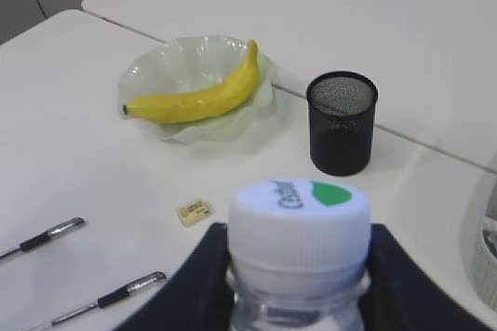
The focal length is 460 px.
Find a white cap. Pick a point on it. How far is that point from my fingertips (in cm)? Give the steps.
Where the fingertips would meet: pixel (295, 235), depth: about 12.1 cm
White cap: pixel (299, 231), depth: about 8.4 cm
Ahead = object depth - fingertip depth = 8.4 - 12.1 = -3.7 cm
Right of the fingertips: about 0.1 cm
Down from the fingertips: about -0.8 cm
Total distance = sqrt(ahead^2 + right^2 + down^2) = sqrt((-3.7)^2 + 0.1^2 + (-0.8)^2) = 3.8 cm
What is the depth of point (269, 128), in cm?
63.8
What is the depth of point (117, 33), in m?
0.834
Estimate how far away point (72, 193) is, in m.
0.573
